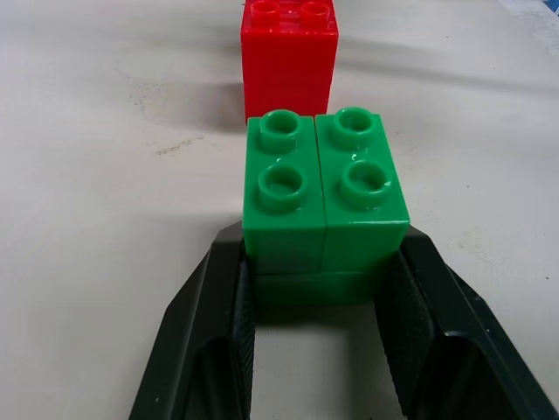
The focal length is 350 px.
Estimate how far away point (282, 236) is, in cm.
7.0
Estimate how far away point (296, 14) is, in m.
0.12
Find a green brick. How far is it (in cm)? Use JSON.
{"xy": [284, 220], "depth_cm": 6.9}
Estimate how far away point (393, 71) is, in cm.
17.7
